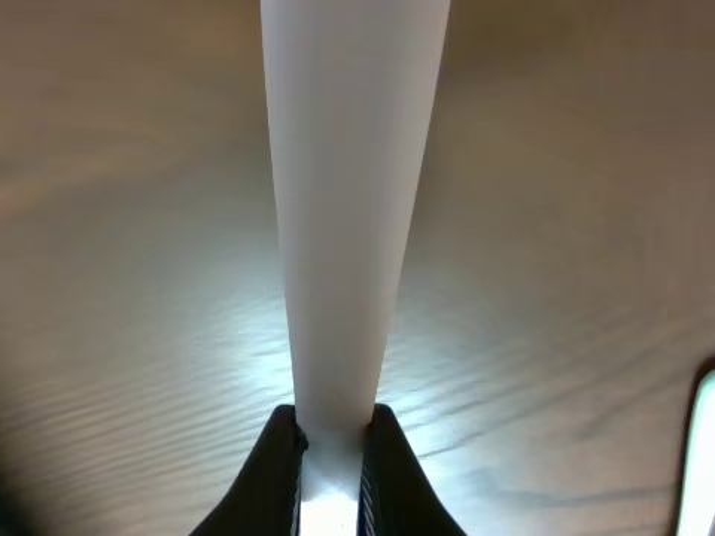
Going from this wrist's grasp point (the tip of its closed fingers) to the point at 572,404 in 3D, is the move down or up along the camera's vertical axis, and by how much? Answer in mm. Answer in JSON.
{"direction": "down", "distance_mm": 25}

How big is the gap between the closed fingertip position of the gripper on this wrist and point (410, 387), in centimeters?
12.3

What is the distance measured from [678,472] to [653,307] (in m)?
0.09

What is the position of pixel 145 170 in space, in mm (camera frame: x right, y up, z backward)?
(-80, 37, -178)

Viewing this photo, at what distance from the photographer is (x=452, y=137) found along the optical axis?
0.575 ft

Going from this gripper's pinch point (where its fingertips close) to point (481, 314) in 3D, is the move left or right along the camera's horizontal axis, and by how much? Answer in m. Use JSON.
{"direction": "right", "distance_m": 0.056}

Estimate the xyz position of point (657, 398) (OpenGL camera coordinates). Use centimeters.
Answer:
(12.9, -5.6, -21.5)

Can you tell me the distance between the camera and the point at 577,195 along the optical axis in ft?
0.60

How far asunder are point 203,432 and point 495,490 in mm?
141

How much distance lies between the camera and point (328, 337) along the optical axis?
3.18 inches

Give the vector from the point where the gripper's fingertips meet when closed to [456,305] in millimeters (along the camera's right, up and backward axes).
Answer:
(46, 19, -104)

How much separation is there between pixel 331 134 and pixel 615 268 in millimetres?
167

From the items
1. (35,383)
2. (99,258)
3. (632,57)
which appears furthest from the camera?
(35,383)

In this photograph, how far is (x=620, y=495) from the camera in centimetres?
23.4

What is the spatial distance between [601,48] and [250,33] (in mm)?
118

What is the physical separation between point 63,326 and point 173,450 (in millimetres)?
77

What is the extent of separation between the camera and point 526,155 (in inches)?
7.00

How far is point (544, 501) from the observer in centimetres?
23.6

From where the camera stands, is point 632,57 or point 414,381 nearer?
point 632,57

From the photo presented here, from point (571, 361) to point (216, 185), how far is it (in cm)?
16.2

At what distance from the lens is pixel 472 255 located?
7.53 inches

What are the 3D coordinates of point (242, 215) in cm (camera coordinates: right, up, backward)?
(-4.5, 2.0, -18.4)

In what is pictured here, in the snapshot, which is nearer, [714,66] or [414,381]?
[714,66]

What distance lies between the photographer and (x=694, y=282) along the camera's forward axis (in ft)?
0.64

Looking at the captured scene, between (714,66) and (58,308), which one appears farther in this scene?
(58,308)

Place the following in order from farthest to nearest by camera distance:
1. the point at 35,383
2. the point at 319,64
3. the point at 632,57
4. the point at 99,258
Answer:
the point at 35,383, the point at 99,258, the point at 632,57, the point at 319,64

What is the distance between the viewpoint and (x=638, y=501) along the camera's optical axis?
0.24m
